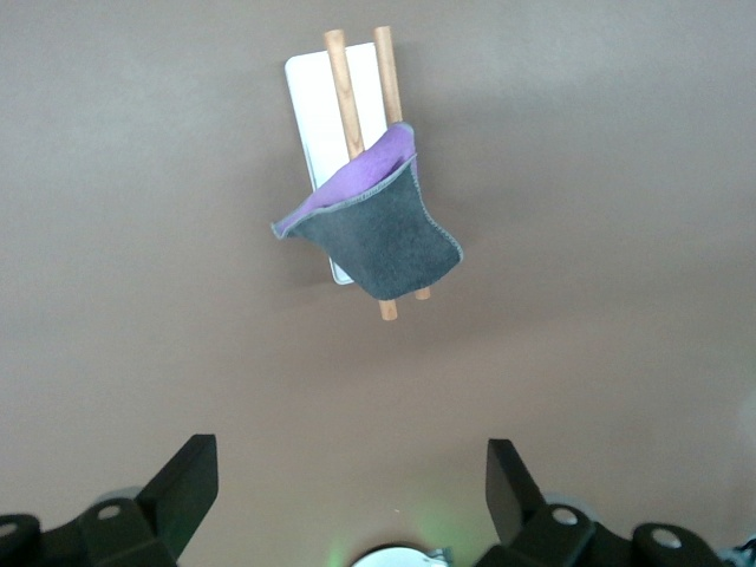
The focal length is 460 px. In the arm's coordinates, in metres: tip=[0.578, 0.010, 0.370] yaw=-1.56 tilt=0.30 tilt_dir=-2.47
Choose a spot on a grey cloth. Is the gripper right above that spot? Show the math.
Grey cloth: at (382, 235)
Spot straight below the gripper: (309, 240)
Gap right in the picture ≈ 0.058 m
Gap up in the picture ≈ 0.029 m
Picture right, in the arm's axes = (cos(yaw), sin(yaw)) = (cos(-1.56), sin(-1.56)) = (0.011, -1.000)
Picture up, in the arm's axes = (-sin(yaw), cos(yaw)) = (1.000, 0.011)
Move = gap right × picture right + gap up × picture up = 0.058 × (0.011, -1.000) + 0.029 × (1.000, 0.011) = (0.030, -0.058) m
Target = tip + move = (0.578, 0.010) + (0.030, -0.058) = (0.608, -0.048) m
Length of the move = √(0.030² + (-0.058)²) = 0.065 m
Lined up (within 0.02 m)? 0.065 ≥ 0.02, so no
